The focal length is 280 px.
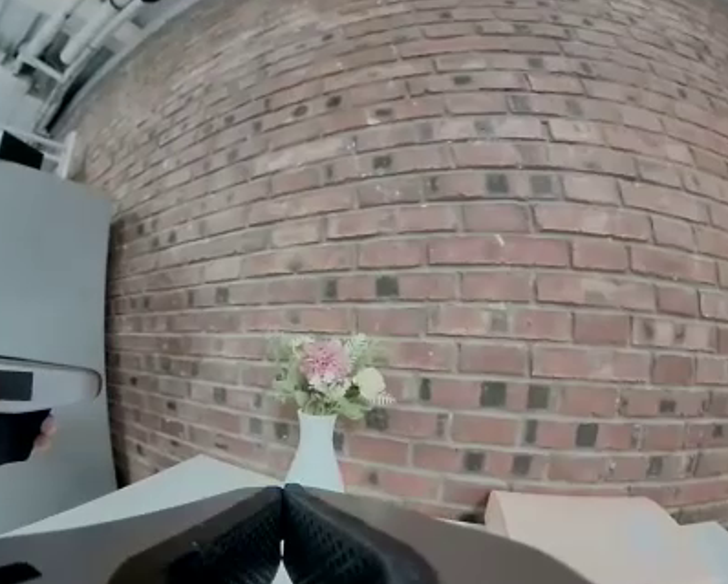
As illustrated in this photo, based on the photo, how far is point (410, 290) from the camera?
0.507m

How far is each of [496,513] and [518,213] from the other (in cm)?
49.6

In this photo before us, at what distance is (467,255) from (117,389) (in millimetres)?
1074

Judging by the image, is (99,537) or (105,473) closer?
(99,537)

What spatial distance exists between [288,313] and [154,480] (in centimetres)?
47.4

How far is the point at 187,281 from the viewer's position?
62.1cm

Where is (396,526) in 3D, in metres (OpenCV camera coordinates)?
(0.014, 0.067, 0.066)

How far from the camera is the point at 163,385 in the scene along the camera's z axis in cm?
60.0

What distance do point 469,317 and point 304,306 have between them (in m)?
0.302

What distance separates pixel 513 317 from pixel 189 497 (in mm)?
680

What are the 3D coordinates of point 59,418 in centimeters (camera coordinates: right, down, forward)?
(-81.1, 31.2, 40.1)

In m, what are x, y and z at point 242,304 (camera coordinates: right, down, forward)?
(-0.267, 0.022, 0.574)

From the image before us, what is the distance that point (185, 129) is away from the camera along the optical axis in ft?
2.309

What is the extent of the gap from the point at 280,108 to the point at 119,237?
680 mm

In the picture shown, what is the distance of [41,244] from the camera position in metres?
0.425

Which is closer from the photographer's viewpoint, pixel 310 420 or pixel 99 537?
pixel 99 537

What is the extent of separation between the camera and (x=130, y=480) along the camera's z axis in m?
0.596

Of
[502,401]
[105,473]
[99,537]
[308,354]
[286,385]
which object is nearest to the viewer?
[99,537]

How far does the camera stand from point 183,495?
364 millimetres

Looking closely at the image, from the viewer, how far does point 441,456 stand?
0.449 m

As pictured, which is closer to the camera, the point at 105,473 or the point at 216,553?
the point at 216,553

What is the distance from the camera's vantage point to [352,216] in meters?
0.547

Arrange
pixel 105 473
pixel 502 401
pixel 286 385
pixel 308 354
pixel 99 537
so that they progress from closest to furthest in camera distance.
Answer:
pixel 99 537, pixel 308 354, pixel 286 385, pixel 502 401, pixel 105 473
